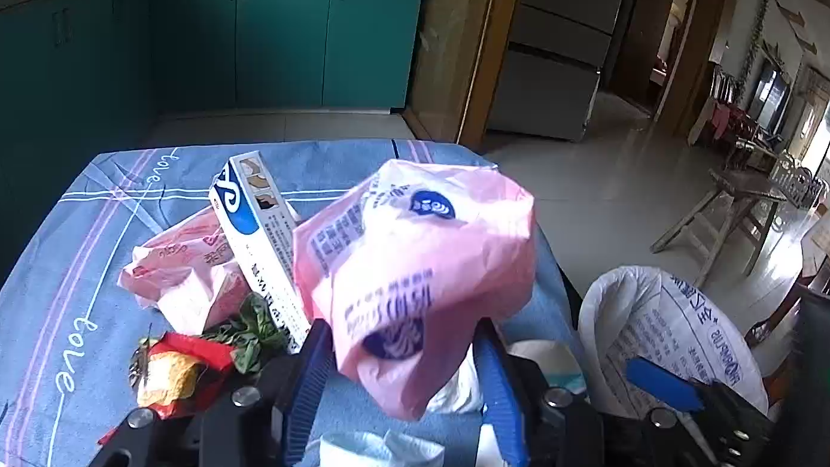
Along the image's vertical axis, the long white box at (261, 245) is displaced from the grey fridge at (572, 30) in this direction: down.
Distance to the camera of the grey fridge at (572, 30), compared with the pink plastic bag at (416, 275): farther.
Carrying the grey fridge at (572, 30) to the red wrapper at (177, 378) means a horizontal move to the left in the frame.
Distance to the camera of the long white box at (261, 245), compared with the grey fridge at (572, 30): closer.
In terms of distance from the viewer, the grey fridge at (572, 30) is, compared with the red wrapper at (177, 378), farther.
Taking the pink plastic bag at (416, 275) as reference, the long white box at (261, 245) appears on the left side in the photo.
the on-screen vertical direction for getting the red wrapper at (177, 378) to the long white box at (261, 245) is up
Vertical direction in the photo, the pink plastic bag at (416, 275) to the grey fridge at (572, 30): up.
